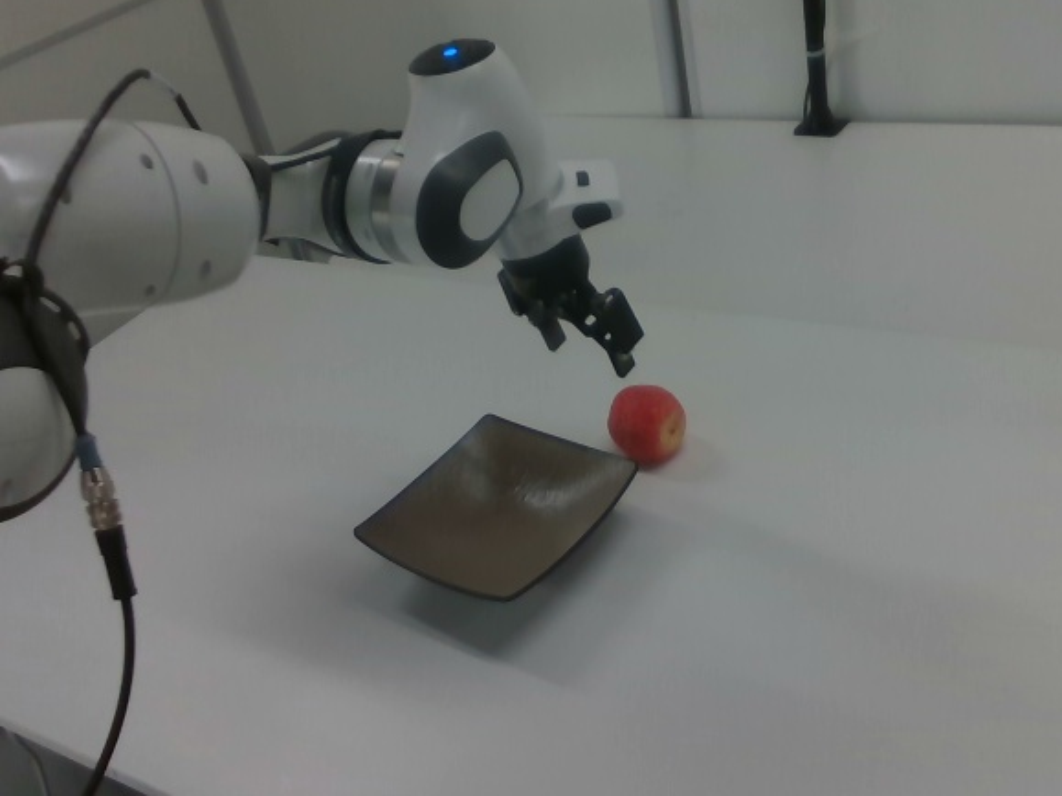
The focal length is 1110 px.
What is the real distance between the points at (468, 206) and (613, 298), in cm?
20.0
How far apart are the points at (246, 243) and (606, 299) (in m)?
0.38
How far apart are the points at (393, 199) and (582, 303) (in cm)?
23.4
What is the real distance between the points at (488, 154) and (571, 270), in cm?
16.9
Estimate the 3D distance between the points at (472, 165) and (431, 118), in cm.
4.8
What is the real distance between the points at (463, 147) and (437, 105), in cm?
3.7
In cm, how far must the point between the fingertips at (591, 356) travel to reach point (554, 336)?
4.5
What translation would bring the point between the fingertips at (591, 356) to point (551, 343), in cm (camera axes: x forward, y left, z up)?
1.7, 4.0, 1.3
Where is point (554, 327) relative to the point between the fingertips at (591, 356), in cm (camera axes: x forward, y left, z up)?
1.5, 3.6, 2.9
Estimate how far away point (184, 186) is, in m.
0.62
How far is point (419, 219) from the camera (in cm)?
81.2
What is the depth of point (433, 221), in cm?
81.3
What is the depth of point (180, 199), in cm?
62.3
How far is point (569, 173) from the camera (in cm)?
94.5
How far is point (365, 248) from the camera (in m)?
0.86
